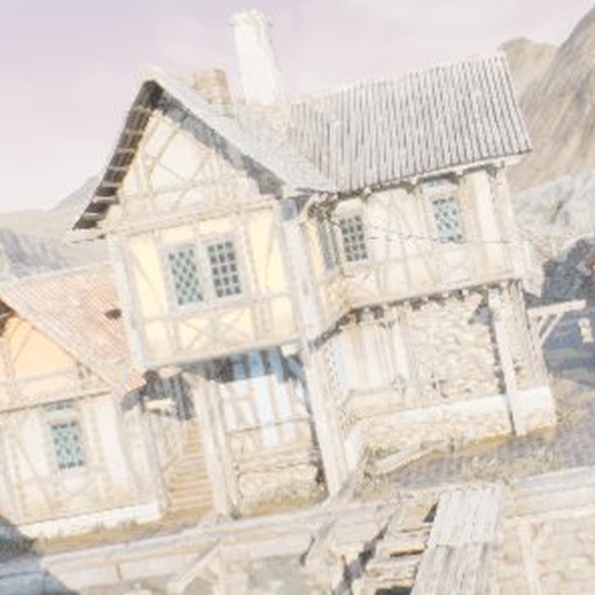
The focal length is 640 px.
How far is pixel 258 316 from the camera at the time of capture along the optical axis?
1429 cm

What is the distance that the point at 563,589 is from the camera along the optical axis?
43.9 ft

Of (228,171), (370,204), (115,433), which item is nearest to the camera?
(228,171)

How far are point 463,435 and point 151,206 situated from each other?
9565 mm

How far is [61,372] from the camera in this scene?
58.3 ft

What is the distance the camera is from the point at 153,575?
15737 millimetres

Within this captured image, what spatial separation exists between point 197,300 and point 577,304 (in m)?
9.26

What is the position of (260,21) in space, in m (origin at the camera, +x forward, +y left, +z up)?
(17.46, 1.03, 7.66)

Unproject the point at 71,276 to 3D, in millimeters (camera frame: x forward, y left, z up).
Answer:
(19200, 5888, 752)

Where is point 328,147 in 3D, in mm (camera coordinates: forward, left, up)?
(17008, -841, 4034)

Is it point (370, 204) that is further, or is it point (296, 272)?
point (370, 204)

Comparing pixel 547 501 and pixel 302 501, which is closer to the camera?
pixel 547 501

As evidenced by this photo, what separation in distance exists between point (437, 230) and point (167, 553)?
9.31m

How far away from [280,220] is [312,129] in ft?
16.1

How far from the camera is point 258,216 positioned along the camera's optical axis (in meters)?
13.9

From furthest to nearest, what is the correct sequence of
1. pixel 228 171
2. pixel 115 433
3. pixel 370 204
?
1. pixel 115 433
2. pixel 370 204
3. pixel 228 171

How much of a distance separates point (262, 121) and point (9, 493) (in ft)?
36.9

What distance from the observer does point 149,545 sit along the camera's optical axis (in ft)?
52.7

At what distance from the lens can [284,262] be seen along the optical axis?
13889mm

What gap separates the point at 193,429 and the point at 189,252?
22.7 ft

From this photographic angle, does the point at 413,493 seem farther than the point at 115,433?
No

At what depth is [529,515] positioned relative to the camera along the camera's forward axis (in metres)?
13.2

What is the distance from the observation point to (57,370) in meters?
17.8
